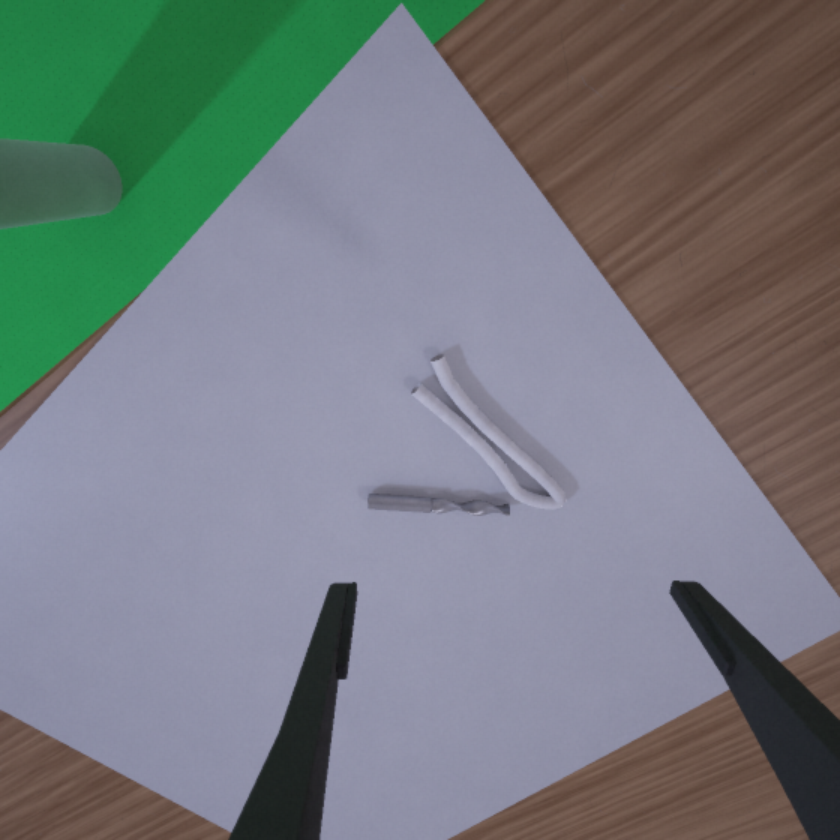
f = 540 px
Which direction, left or right, aligns the end effector with the drill bit near (x=432, y=504)?
left
Which way should you move, and how far in each direction, so you point directly at the point at (x=774, y=77) in cm?
right: 10.2cm, up: 12.9cm
How much farther forward along the approach axis is the drill bit near (x=432, y=504) than the fingertips in cm?
about 10.6cm
Of the point at (x=48, y=525) and the point at (x=191, y=501), which do my fingertips lie closer to?
the point at (x=191, y=501)
